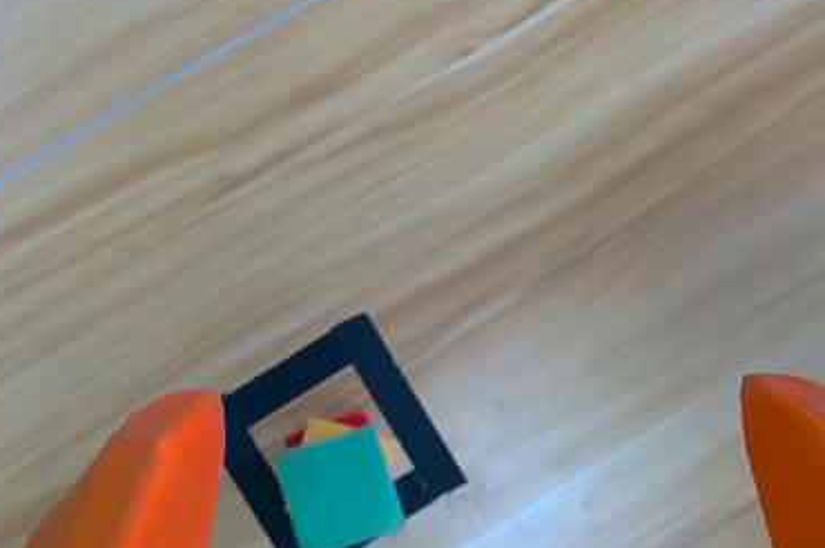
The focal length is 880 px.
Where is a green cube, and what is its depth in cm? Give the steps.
Location: (337, 497)
Edges: (325, 441), (355, 546)
Apparent size = √((355 - 325)² + (546 - 441)²) = 109 px
Real size ≈ 4.1 cm
Distance from the camera = focal length · real size / apparent size = 880 · 4.1 / 109 = 33.1 cm
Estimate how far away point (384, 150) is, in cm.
45.5
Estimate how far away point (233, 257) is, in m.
0.449
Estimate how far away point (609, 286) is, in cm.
45.9
